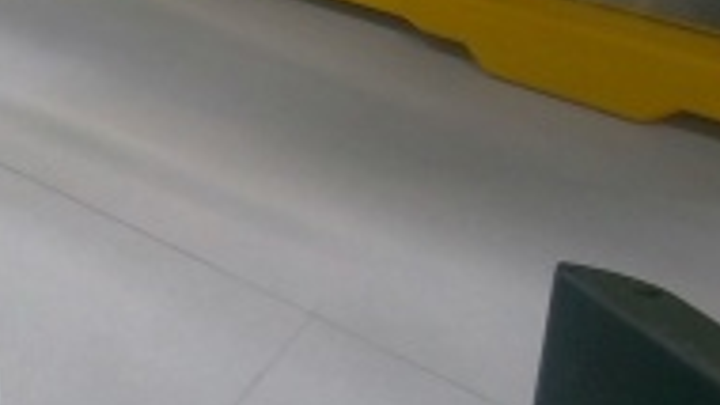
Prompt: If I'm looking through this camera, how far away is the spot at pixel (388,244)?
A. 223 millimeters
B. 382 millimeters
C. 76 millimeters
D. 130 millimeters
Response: A. 223 millimeters

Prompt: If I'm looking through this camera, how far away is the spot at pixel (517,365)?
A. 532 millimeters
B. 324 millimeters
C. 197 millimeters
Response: C. 197 millimeters

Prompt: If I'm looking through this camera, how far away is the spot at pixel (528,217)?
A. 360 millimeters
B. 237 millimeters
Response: B. 237 millimeters

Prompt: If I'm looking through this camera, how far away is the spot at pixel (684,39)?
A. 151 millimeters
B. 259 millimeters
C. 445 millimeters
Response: B. 259 millimeters

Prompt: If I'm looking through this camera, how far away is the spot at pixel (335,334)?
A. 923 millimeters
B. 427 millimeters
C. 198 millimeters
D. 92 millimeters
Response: C. 198 millimeters

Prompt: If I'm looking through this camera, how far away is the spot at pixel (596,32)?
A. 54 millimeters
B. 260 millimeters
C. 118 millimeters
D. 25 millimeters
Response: B. 260 millimeters

